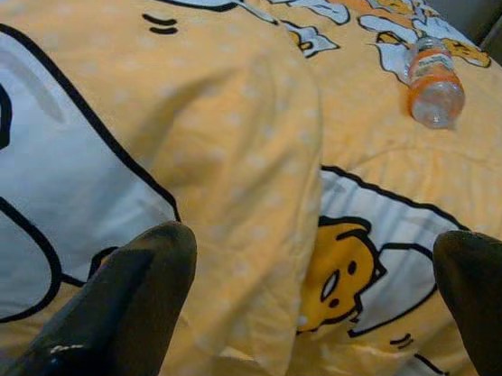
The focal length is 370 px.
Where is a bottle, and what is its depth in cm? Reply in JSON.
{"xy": [436, 102], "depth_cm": 40.5}
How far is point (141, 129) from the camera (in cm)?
23.7
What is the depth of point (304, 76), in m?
0.311
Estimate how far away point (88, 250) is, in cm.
24.8
